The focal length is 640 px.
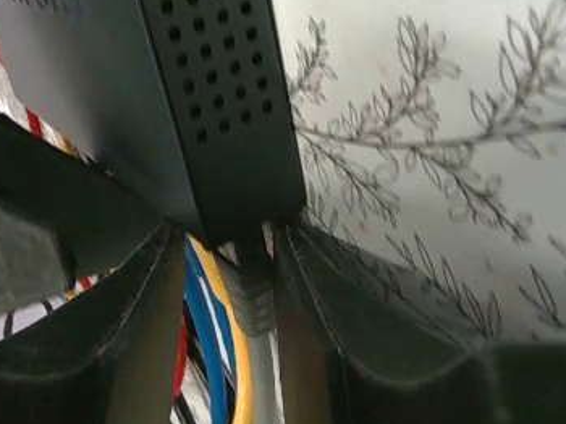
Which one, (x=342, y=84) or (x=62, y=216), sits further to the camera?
(x=62, y=216)

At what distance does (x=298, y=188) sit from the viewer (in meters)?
0.137

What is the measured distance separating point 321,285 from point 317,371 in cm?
3.0

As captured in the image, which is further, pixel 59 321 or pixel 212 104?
pixel 212 104

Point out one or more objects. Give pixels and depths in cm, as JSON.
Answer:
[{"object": "grey plug", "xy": [254, 295], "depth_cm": 15.5}]

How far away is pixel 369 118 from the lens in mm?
109

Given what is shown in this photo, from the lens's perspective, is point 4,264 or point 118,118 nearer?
point 4,264

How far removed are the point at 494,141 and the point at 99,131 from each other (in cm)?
11.2

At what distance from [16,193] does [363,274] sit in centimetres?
10.5

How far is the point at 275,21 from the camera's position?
0.392 ft

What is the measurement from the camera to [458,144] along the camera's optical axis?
95mm

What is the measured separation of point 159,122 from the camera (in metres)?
0.127

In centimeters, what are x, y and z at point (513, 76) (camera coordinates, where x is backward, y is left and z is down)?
(-8.2, -2.9, -1.7)

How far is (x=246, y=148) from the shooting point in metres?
0.130

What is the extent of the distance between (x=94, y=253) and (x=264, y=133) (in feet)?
0.233

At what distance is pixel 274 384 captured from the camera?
0.173 metres

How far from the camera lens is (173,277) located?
0.394ft

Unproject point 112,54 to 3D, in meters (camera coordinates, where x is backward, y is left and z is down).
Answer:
(-0.133, 0.037, -0.034)
